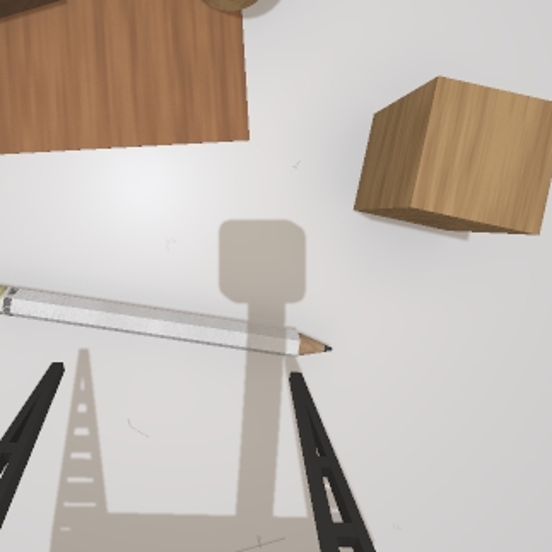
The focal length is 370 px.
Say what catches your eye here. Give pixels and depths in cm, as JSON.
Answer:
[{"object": "block", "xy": [462, 158], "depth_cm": 11.9}, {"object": "pencil", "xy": [139, 320], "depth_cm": 13.5}]

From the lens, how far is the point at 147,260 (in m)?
0.142

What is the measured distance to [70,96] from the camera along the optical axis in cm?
12.4

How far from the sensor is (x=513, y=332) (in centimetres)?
18.0

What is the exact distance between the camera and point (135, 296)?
0.469 ft

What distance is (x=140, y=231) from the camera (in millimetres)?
139

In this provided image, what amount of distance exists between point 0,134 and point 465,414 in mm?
221

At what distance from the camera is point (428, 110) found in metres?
0.116

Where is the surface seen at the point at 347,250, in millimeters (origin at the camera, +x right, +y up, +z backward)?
(27, 13, -159)

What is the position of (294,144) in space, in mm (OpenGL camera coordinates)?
(7, 55, -147)

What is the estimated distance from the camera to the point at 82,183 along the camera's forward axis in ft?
0.430

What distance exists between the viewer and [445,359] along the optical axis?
6.90 inches
